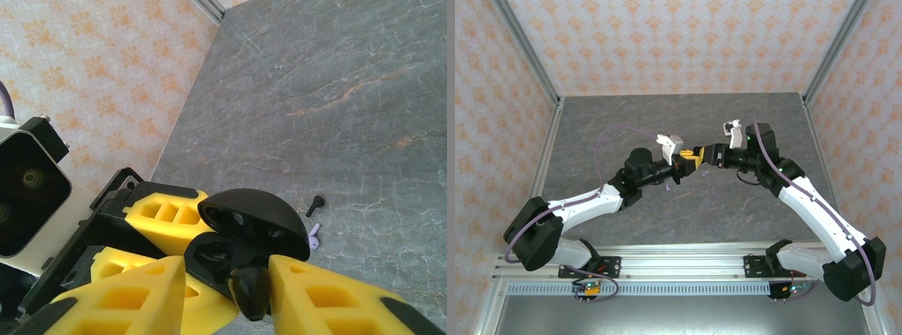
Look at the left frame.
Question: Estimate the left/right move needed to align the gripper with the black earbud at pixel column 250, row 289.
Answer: right by 0.7 cm

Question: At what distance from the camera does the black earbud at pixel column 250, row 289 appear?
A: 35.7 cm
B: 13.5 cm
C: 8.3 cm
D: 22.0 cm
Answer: C

